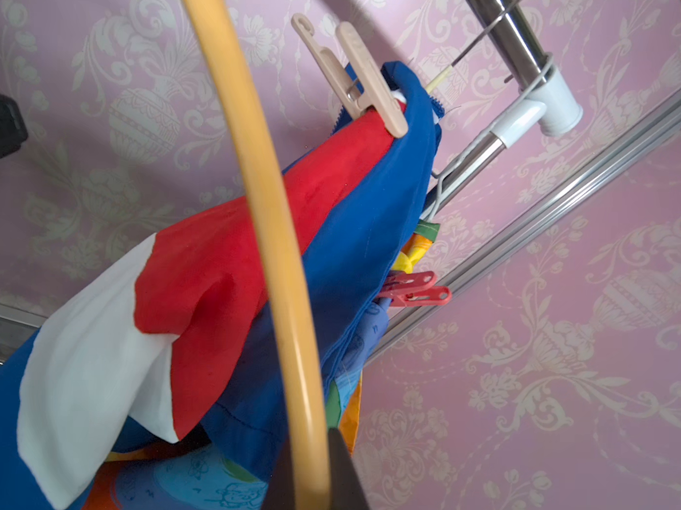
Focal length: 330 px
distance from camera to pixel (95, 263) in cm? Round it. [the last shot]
Approx. 50 centimeters
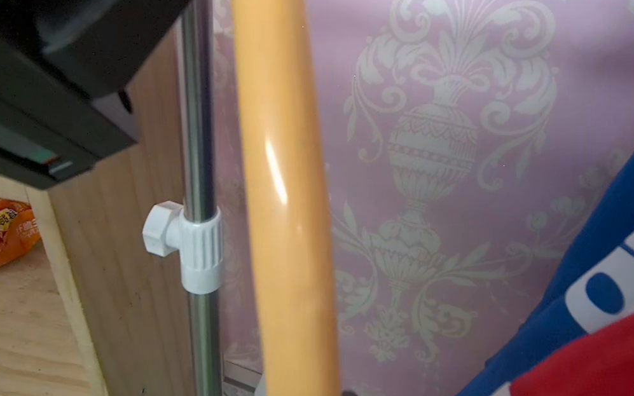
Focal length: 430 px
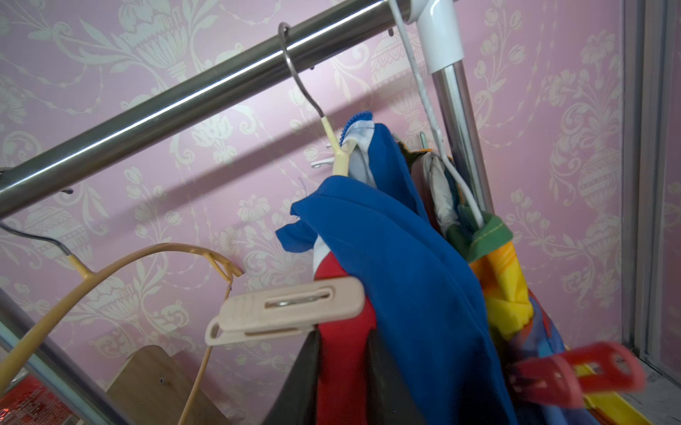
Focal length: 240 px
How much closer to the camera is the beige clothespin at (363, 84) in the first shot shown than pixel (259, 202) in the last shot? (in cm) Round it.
20 centimeters
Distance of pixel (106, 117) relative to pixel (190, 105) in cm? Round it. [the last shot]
Approx. 30 centimeters
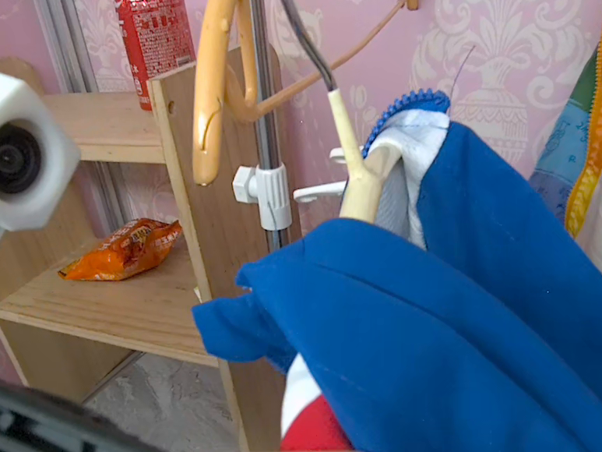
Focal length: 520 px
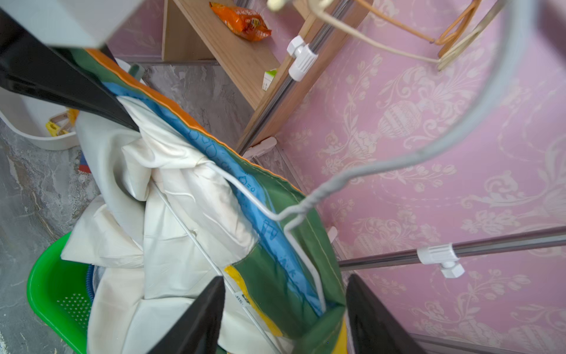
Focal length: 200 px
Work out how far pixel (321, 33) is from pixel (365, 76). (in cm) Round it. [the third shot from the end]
Approx. 22 centimeters
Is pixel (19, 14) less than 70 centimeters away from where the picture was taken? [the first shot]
Yes
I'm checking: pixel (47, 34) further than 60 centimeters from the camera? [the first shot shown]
No
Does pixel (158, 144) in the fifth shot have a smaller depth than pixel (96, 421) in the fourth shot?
No
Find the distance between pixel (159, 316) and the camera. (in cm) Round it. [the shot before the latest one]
Approx. 64 centimeters
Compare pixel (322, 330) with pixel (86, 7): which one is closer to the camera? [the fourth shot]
Pixel (322, 330)
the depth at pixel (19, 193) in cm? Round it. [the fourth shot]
Approx. 15 centimeters
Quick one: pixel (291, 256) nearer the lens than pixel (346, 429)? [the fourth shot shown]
No
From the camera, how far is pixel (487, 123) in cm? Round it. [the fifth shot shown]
Approx. 39 centimeters
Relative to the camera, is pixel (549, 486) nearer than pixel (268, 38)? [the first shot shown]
No
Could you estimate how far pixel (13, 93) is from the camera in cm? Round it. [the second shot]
Approx. 7 centimeters
